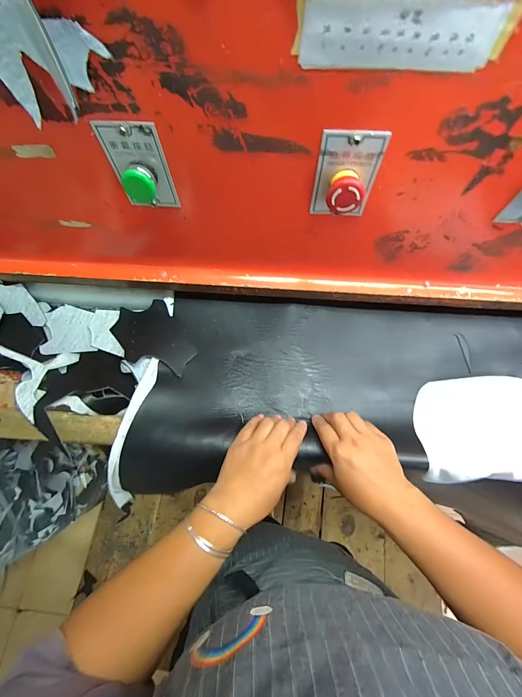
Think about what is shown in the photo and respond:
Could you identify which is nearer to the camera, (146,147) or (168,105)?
(168,105)

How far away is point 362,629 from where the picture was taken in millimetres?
194

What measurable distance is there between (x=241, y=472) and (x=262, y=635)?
0.498 feet

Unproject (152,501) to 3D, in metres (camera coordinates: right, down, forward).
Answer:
(-0.456, 0.638, 1.188)

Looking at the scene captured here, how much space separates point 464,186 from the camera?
294 mm

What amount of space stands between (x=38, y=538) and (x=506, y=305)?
133.6 cm

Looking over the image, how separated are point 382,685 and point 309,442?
238mm

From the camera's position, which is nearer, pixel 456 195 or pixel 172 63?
pixel 172 63

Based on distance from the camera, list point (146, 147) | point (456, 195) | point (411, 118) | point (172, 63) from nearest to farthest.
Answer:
point (172, 63) → point (411, 118) → point (146, 147) → point (456, 195)

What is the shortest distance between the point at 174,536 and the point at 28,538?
0.901m

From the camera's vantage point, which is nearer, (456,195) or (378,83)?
(378,83)

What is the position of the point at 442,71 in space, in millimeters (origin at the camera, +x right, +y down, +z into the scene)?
(136, -207, 212)

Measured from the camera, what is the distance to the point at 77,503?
102.3 centimetres

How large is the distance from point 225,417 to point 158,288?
0.249 meters

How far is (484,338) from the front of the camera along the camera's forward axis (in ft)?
1.551

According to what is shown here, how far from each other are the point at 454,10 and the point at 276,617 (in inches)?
16.80

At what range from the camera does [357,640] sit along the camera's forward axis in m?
0.182

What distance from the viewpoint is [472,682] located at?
16.5 cm

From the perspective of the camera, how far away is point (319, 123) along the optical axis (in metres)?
0.249

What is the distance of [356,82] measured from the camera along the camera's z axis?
22.0 centimetres

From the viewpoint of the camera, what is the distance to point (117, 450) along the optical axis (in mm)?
386

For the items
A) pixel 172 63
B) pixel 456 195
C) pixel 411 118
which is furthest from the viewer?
pixel 456 195

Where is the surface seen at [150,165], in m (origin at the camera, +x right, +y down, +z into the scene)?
(-0.114, -0.190, 0.294)
